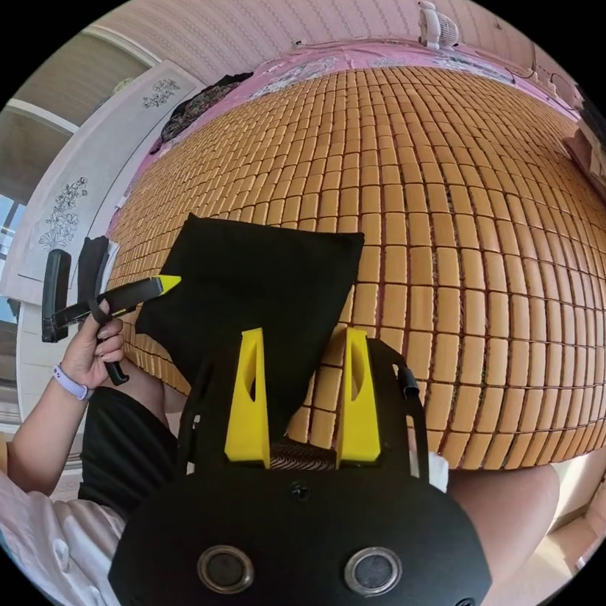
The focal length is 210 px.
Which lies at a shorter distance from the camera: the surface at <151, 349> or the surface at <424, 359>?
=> The surface at <424, 359>
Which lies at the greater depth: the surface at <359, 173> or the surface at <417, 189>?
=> The surface at <359, 173>
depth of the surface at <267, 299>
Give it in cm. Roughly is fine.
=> 20 centimeters
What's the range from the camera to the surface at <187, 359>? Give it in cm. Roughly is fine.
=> 22 centimeters
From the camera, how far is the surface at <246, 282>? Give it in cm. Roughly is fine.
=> 22 centimeters
